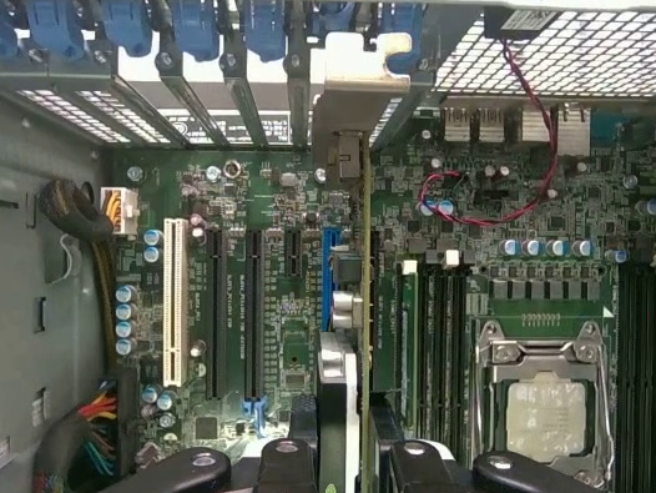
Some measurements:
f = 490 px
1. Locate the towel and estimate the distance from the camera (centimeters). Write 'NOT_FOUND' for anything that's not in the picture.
NOT_FOUND
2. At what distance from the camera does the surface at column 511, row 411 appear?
about 26.2cm
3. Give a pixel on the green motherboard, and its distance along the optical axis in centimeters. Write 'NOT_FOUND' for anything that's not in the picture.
column 284, row 201, 26.4cm
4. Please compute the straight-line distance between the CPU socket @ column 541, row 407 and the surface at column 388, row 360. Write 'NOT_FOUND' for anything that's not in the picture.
about 8.6cm
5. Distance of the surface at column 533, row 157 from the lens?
about 26.8cm
